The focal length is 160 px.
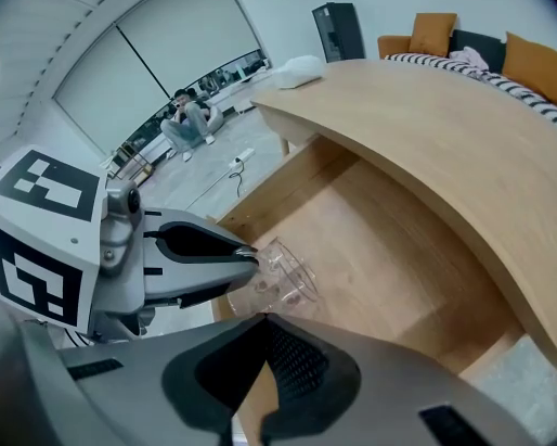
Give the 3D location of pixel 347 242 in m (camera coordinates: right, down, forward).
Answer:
(0.094, 0.026, 0.215)

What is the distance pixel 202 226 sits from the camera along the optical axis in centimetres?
14.6

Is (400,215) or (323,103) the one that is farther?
(323,103)

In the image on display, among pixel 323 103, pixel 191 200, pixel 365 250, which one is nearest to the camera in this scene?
pixel 365 250

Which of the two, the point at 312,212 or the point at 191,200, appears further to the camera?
the point at 191,200

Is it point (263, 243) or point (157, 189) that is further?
point (157, 189)

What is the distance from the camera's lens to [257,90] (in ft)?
6.946

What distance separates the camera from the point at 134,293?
0.068 m

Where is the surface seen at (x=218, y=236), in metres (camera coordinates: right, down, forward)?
(-0.057, 0.012, 0.149)

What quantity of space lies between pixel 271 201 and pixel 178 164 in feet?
7.352

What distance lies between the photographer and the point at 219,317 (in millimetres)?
176

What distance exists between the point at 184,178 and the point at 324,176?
1.662m

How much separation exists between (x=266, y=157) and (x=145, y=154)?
9.251 feet

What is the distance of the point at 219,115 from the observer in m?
2.098

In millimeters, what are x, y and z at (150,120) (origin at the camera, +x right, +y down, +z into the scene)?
(-2242, -1868, 2193)

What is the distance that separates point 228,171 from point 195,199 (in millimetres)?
326

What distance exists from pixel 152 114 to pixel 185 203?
2.476 metres

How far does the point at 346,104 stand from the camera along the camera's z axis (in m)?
0.202

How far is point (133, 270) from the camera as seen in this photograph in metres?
0.074

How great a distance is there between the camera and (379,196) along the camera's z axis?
0.217 metres

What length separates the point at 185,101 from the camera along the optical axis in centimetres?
185.7

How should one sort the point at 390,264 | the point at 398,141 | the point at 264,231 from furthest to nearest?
the point at 264,231 > the point at 390,264 > the point at 398,141

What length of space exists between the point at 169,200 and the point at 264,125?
3.895 feet
